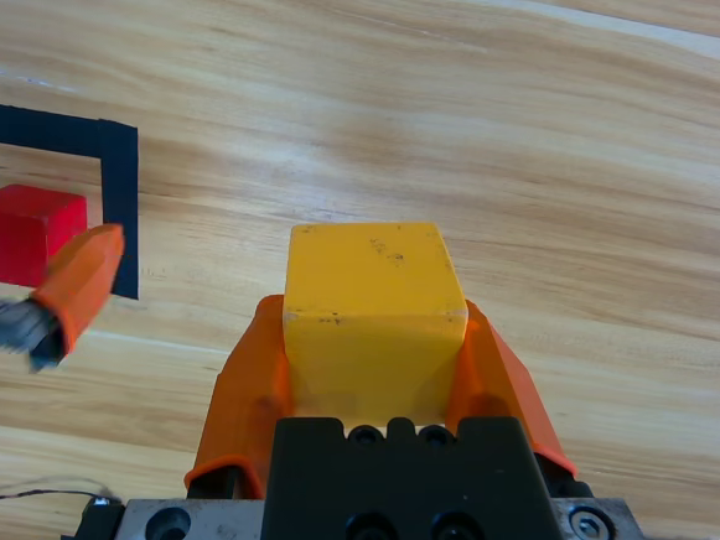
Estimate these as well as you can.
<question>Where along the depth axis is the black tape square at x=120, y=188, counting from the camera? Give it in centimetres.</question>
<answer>26.4</answer>
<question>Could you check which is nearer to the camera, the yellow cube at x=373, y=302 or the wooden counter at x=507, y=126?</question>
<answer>yellow cube</answer>
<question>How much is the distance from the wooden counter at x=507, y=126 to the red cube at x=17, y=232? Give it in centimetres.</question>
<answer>25.0</answer>
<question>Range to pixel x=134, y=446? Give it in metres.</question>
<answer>0.338</answer>
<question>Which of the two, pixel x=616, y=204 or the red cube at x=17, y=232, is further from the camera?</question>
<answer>pixel x=616, y=204</answer>
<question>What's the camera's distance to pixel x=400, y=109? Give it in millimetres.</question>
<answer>249</answer>
